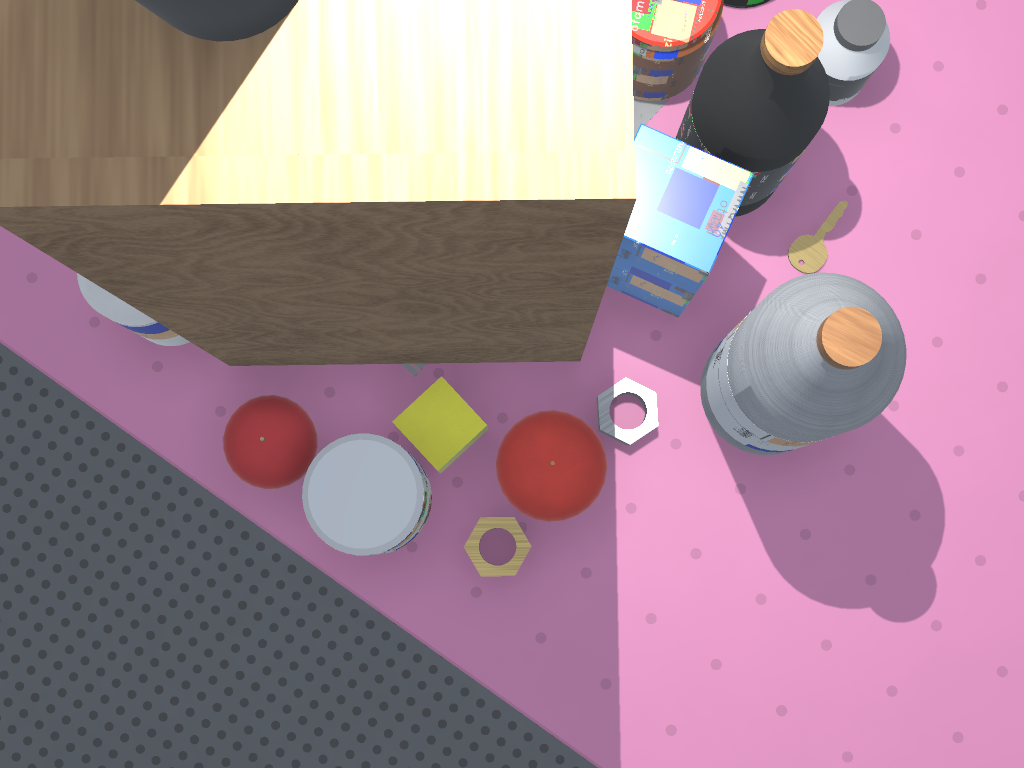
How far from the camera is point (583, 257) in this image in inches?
30.07

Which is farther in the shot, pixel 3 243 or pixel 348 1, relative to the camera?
pixel 3 243

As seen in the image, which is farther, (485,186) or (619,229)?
(619,229)

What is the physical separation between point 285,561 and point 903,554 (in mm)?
933

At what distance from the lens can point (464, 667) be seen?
1188 millimetres

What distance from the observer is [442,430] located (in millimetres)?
1158

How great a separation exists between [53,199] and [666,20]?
1.791 feet

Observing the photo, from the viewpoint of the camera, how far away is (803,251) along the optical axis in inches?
47.57

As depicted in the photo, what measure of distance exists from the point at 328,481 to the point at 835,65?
0.412 m

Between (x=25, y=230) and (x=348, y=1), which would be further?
(x=25, y=230)

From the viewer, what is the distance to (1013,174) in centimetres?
121.6

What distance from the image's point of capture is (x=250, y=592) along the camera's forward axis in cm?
196.9

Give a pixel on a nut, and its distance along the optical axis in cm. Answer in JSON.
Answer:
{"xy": [475, 546], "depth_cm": 117.5}

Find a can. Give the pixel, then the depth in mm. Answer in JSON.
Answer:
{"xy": [366, 495], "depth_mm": 1088}

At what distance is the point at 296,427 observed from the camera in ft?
3.781

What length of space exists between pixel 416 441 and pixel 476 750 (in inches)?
34.40

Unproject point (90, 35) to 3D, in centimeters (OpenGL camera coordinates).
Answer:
(-15.0, 12.4, -64.0)

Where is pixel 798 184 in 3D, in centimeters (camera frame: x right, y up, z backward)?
(19.4, 13.5, -121.6)

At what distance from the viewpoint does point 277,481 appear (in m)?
1.157
